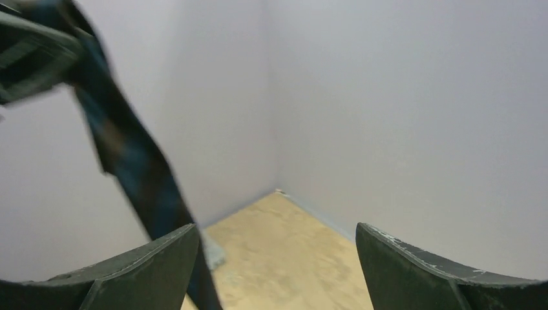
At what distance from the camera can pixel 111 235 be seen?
786mm

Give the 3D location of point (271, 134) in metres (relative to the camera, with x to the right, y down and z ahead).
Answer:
(-0.029, -0.086, 1.013)

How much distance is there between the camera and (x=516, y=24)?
0.39 m

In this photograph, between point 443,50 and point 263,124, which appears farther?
point 263,124

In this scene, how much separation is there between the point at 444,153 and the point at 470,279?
54.5 cm

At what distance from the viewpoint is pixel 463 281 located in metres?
0.07

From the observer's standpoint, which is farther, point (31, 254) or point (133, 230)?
point (133, 230)

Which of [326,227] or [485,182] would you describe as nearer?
[485,182]

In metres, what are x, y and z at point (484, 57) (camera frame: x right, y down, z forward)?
(0.318, -0.156, 0.427)

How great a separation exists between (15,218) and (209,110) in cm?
52.5

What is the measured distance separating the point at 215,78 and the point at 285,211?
50.5 cm

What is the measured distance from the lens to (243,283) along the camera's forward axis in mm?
750

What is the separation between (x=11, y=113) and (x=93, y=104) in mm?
523

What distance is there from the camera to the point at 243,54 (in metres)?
0.83

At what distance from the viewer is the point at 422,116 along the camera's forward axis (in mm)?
545

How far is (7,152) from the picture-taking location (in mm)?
584

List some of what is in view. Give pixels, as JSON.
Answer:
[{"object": "navy tie", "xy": [129, 155]}]

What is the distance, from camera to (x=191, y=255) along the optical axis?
0.424 ft
